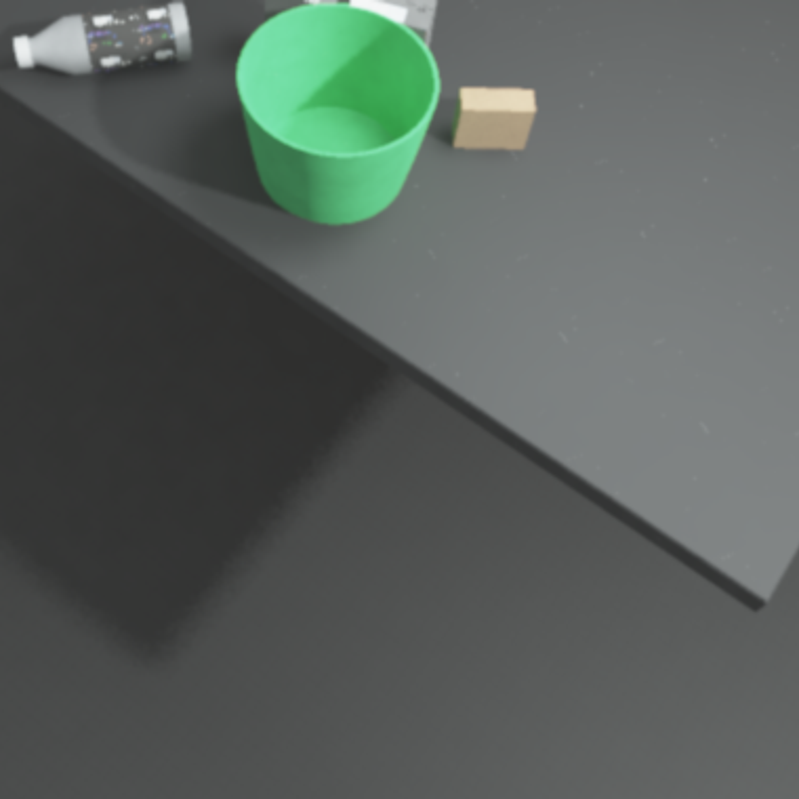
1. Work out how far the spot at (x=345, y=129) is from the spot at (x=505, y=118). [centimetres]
Approx. 17 centimeters.
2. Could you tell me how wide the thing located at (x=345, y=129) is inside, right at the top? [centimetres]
Approx. 18 centimeters.
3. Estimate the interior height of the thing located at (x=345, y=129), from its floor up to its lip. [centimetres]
Approx. 13 centimeters.
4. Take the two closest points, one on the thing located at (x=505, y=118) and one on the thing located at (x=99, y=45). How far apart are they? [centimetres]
Approx. 29 centimeters.
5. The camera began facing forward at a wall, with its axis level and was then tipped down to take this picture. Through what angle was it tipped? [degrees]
Approx. 62 degrees.
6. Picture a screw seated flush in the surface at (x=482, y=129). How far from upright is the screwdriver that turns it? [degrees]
Approx. 90 degrees.
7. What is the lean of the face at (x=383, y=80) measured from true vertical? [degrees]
Approx. 9 degrees.
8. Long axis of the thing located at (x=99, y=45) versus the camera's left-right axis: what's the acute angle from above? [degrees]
Approx. 15 degrees.
